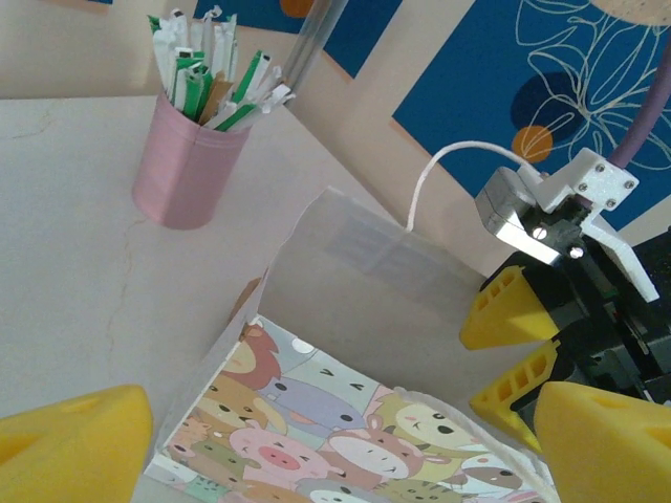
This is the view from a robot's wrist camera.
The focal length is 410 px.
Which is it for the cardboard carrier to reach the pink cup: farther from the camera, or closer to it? Farther.
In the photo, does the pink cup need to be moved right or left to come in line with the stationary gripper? Right.
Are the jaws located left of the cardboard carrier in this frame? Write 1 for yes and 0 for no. 0
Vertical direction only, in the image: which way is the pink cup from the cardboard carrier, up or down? Up.
